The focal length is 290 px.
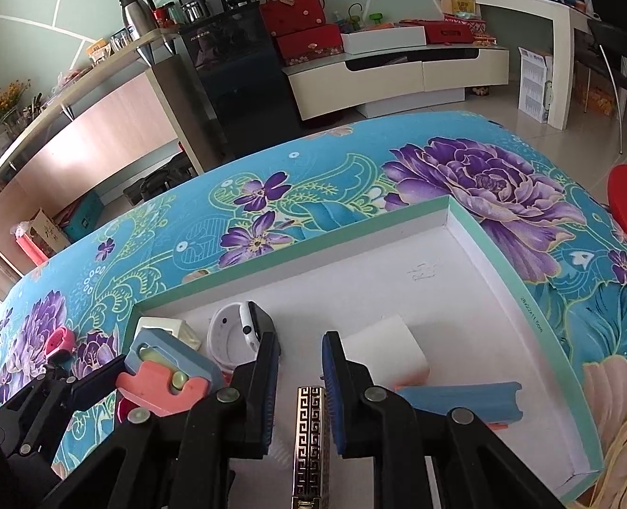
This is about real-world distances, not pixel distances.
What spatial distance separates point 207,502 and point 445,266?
207mm

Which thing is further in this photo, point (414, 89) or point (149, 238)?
point (414, 89)

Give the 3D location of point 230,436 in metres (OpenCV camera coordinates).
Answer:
(-0.021, 0.047, 0.062)

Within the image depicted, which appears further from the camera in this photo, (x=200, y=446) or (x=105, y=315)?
(x=105, y=315)

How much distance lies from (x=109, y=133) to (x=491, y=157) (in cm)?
152.9

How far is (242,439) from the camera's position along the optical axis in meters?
0.06

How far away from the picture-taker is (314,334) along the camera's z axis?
0.633 feet

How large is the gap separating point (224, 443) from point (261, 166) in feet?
1.09

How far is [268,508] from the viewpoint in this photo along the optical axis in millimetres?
118

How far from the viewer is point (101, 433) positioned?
16.6 cm

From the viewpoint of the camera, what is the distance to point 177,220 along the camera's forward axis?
326 millimetres

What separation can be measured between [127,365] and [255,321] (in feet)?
0.30

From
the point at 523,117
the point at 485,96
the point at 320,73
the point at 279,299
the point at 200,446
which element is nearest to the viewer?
the point at 200,446

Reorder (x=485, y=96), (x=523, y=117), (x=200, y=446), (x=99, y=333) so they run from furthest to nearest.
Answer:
(x=485, y=96) → (x=523, y=117) → (x=99, y=333) → (x=200, y=446)

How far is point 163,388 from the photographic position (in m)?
0.13

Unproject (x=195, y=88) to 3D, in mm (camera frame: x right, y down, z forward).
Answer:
(-571, -837, 1175)

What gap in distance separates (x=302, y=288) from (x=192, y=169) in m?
1.21

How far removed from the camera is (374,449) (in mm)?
62

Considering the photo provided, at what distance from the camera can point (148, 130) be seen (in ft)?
3.76

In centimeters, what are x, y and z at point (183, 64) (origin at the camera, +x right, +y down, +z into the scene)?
(-60.3, -92.8, 105.9)

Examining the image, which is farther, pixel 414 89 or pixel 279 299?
pixel 414 89

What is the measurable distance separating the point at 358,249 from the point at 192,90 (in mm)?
1317

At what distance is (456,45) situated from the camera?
106.0 centimetres
